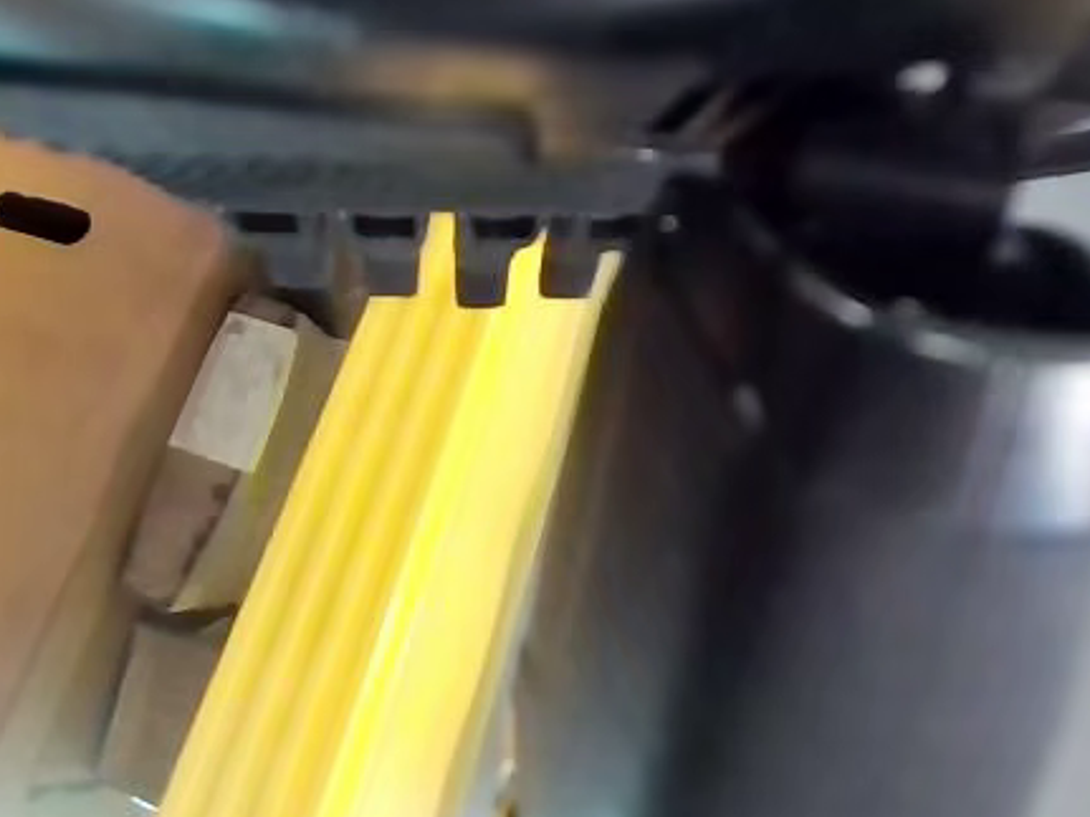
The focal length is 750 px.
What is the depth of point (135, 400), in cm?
45.7
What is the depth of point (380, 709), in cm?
21.6
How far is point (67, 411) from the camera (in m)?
0.473
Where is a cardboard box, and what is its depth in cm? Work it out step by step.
Pixel: (249, 416)
Edge pixels: (167, 613), (293, 310)
Apparent size = √((293 - 167)² + (613 - 310)²) = 328 px
Real size ≈ 18.9 cm
Distance from the camera = focal length · real size / apparent size = 750 · 18.9 / 328 = 43.2 cm
